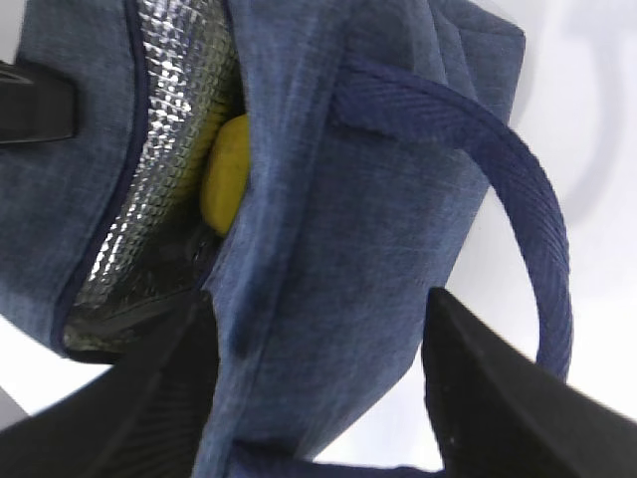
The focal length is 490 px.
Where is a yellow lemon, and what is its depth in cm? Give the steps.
Pixel: (227, 174)
Opposite edges: (213, 228), (242, 115)
Size in the image = √((242 - 213)² + (228 - 115)²) = 117 px
Physical size ≈ 5.7 cm
Depth = focal length × physical size / size in the image = 490 × 5.7 / 117 = 23.9 cm
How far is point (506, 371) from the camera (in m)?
0.08
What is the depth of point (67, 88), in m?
0.18
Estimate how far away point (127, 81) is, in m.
0.18
